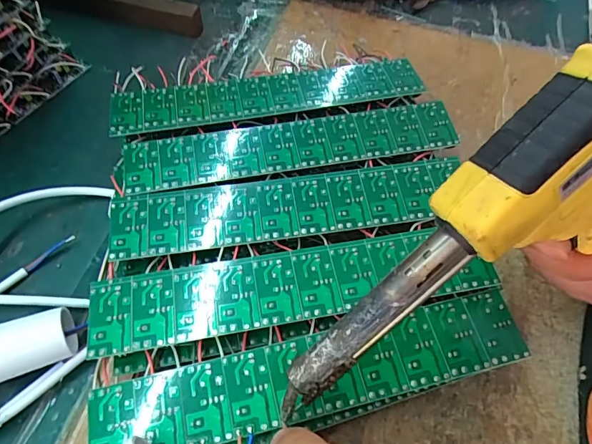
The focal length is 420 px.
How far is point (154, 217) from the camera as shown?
9.10 inches

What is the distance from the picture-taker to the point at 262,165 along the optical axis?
9.79 inches

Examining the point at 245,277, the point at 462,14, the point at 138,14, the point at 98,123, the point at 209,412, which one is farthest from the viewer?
the point at 462,14

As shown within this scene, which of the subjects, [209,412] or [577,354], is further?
[577,354]

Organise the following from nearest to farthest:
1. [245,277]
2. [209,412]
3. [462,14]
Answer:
[209,412] → [245,277] → [462,14]

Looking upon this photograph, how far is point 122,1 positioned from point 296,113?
0.191 meters

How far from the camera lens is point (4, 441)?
0.207 m

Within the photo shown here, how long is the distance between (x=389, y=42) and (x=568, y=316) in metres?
0.244

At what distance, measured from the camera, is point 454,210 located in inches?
5.79

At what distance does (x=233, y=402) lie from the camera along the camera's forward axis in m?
0.188

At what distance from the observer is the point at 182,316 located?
20.3 centimetres

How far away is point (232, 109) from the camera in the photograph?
26.5cm

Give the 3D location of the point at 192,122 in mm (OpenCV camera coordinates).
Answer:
(-65, -62, 260)

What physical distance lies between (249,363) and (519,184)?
0.448 feet

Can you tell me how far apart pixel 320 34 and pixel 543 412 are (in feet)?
1.018

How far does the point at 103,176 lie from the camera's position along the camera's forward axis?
274 mm

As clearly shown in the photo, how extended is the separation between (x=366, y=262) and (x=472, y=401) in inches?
3.54

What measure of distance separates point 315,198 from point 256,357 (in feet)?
0.305

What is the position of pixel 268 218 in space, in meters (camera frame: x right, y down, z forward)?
(-0.015, -0.002, 0.233)

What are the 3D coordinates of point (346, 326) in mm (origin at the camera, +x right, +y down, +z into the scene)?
(19, 40, 160)

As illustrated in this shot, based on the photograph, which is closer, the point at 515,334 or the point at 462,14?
the point at 515,334

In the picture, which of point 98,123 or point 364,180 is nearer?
point 364,180

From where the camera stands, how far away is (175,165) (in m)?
0.246
